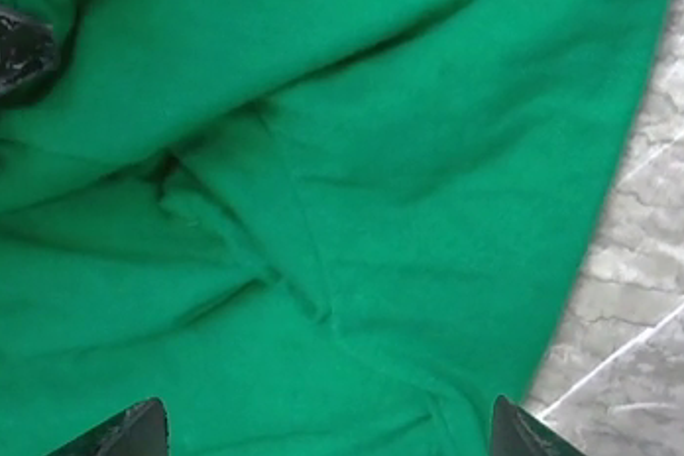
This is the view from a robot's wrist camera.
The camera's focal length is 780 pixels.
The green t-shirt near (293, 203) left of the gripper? Yes.
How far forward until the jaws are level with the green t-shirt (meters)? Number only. 0.095
